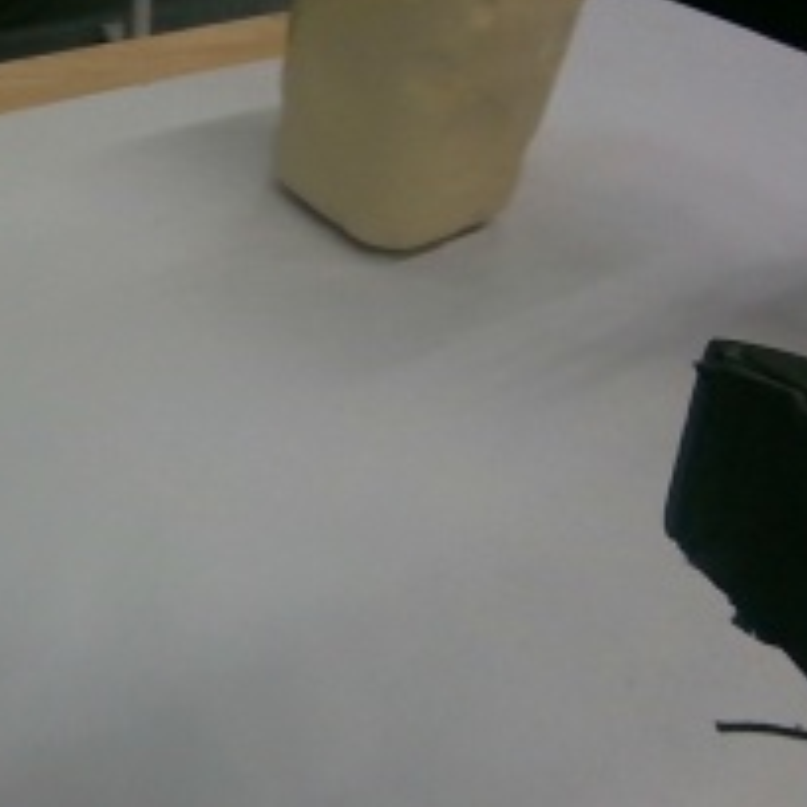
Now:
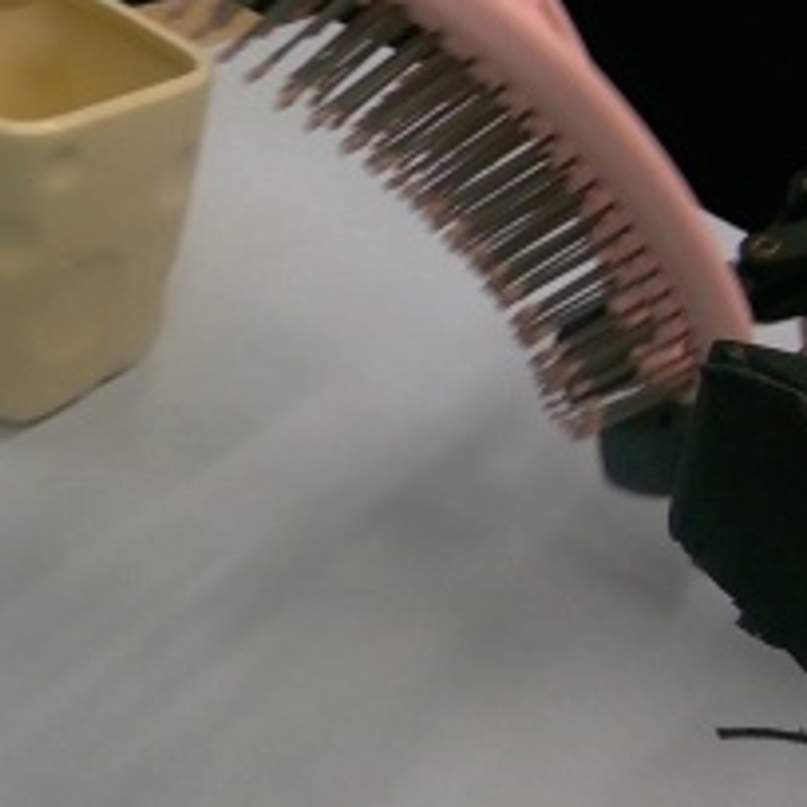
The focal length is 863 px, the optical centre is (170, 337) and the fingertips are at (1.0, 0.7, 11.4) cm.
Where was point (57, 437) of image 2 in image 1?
[430, 267]
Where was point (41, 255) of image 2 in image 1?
[455, 87]
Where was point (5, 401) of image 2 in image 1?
[398, 227]
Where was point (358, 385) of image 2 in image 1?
[713, 231]
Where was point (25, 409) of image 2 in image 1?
[413, 236]
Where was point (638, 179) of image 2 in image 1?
out of view
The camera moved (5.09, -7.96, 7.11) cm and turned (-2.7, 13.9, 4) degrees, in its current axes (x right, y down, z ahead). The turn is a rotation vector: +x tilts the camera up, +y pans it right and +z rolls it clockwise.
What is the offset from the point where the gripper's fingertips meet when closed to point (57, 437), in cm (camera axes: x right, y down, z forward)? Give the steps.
Match in image 1: (430, 267)
Lens distortion: small
Without the rotation = (430, 267) rotated by (2.7, -13.9, -4) degrees = (207, 219)
Shift in y = 219 - 437 = -218 px
Pixels from centre = 219 - 337 = -118 px
Depth = (focal length * move down - pixels from centre * move ahead) / shift = (863 * (-7.96) - (-118) * 7.11) / (-218) = (-6869.48 - (-838.98)) / (-218) = -6030.5 / (-218) = 27.7 cm
Right of the camera = (x - centre x) * depth / focal length = (57 - 170) * 27.7 / 863 = -3.6 cm
Down from the camera = (y - centre y) * depth / focal length = (437 - 337) * 27.7 / 863 = 3.2 cm
From the fingertips = (right, down, depth) - fingertips = (-3.6, 3.2, 27.7) - (1.0, 0.7, 11.4) = (-4.6, 2.5, 16.3) cm
Is that point where the fingertips would close? no
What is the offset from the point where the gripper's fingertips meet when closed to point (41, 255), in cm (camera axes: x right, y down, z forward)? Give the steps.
Match in image 1: (455, 87)
Lens distortion: small
Without the rotation = (455, 87) rotated by (2.7, -13.9, -4) degrees = (220, 43)
Shift in y = 43 - 255 = -212 px
Pixels from centre = 43 - 337 = -294 px
Depth = (focal length * move down - pixels from centre * move ahead) / shift = (863 * (-7.96) - (-294) * 7.11) / (-212) = (-6869.48 - (-2090.34)) / (-212) = -4779.14 / (-212) = 22.5 cm
Right of the camera = (x - centre x) * depth / focal length = (41 - 170) * 22.5 / 863 = -3.4 cm
Down from the camera = (y - centre y) * depth / focal length = (255 - 337) * 22.5 / 863 = -2.1 cm
From the fingertips = (right, down, depth) - fingertips = (-3.4, -2.1, 22.5) - (1.0, 0.7, 11.4) = (-4.4, -2.8, 11.1) cm
Is that point where the fingertips would close? no
